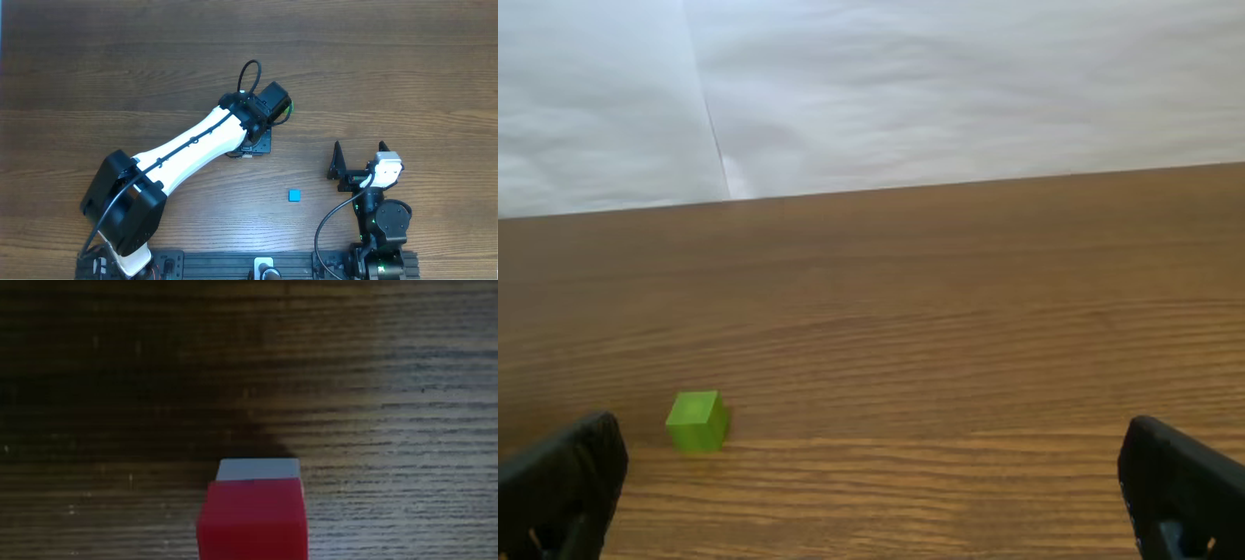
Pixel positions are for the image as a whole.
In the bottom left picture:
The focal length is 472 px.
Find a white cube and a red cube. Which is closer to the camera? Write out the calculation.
White cube: pixel (259, 469), depth ≈ 14.2 cm
Red cube: pixel (253, 529), depth ≈ 11.0 cm
Comparison: 11.0 < 14.2
Answer: red cube
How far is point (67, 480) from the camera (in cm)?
16.0
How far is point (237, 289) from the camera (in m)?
0.141
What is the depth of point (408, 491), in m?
0.162
